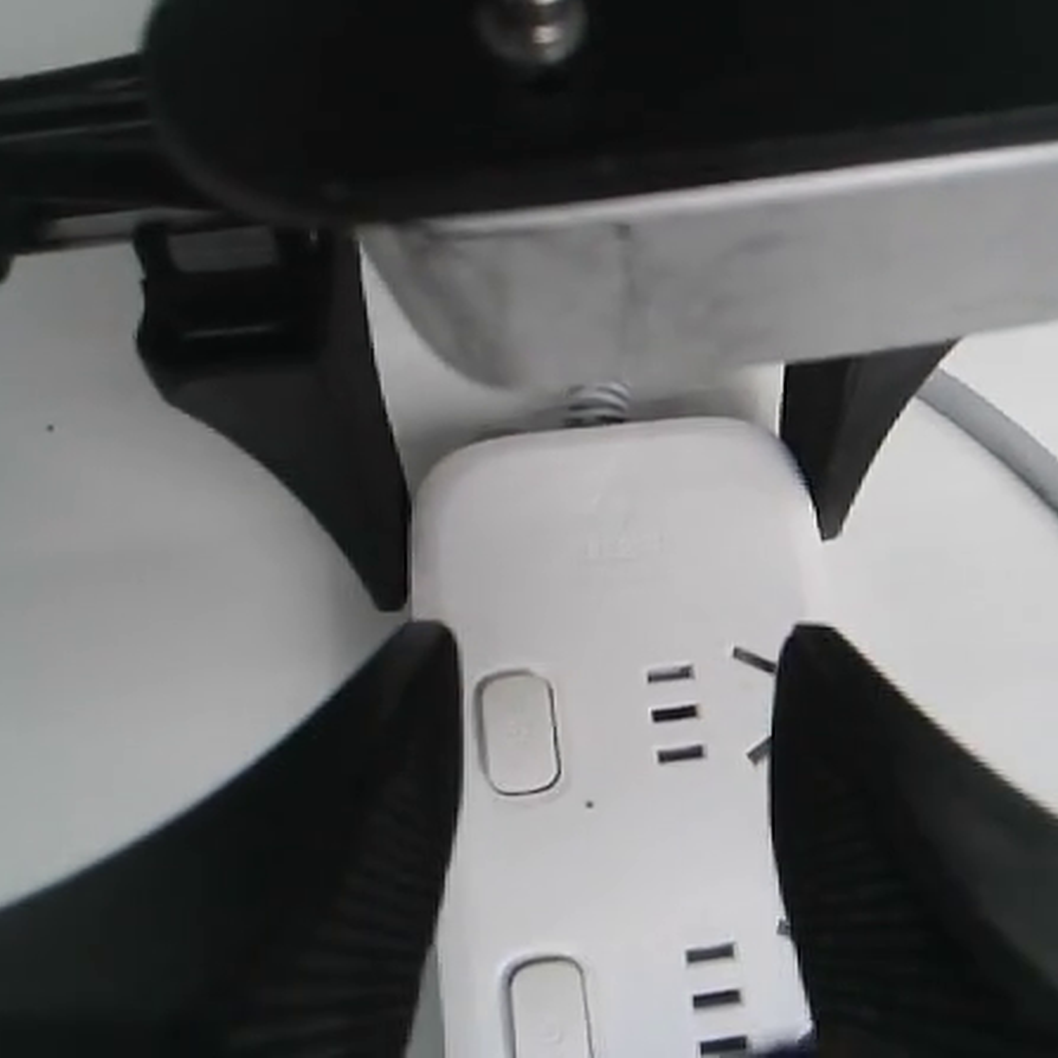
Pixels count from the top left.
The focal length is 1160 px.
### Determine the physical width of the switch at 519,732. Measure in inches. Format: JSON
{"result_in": 0.5}

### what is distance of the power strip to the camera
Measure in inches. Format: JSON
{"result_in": 7.7}

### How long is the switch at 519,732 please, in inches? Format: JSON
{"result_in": 0.7}

